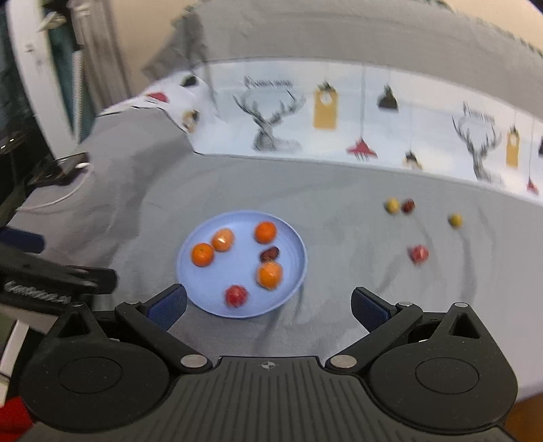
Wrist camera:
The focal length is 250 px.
1. If the ratio of the length of the red wrapped fruit at (236, 295) to the length of the light blue plate at (203, 299) were reported as greater than 1, would that be an error?
Yes.
2. Which one would leave more free room on a small plate if set down on it, the light blue plate at (203, 299) or the red wrapped fruit at (236, 295)?
The red wrapped fruit.
